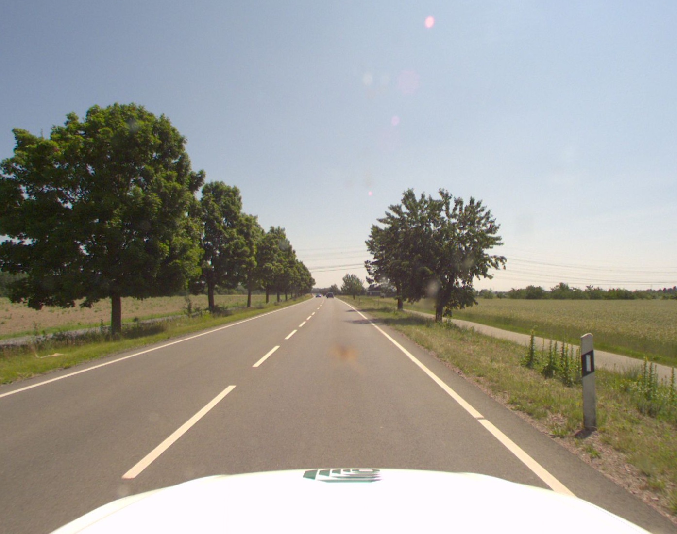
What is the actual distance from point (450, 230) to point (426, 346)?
14509 millimetres

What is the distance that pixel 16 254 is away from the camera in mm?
17494

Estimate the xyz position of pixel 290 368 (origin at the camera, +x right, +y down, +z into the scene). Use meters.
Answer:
(-0.98, 2.04, 9.47)

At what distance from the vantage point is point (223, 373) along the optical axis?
888 centimetres

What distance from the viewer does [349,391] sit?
722 centimetres

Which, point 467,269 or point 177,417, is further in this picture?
point 467,269

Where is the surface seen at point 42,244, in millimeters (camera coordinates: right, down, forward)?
(-11248, -825, 17924)

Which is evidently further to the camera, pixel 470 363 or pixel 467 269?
pixel 467 269

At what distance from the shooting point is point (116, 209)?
17.0 m

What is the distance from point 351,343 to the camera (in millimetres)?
14194

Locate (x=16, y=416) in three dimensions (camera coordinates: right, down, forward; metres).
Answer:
(-4.11, 1.89, 5.90)

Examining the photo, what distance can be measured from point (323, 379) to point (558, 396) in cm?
378

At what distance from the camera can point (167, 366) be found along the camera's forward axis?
989cm

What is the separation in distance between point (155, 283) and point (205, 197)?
15154 mm

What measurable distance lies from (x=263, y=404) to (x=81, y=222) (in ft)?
41.0

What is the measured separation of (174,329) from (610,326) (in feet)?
65.2

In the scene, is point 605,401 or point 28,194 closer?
point 605,401

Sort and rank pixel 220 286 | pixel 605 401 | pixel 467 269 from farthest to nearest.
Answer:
pixel 220 286
pixel 467 269
pixel 605 401

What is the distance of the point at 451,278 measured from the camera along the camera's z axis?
26.9m

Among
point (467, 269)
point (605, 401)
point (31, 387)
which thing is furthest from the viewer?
point (467, 269)

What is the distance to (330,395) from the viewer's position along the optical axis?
22.6 ft

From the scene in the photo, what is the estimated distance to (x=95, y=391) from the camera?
7317 millimetres

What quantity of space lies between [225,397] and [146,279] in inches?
505
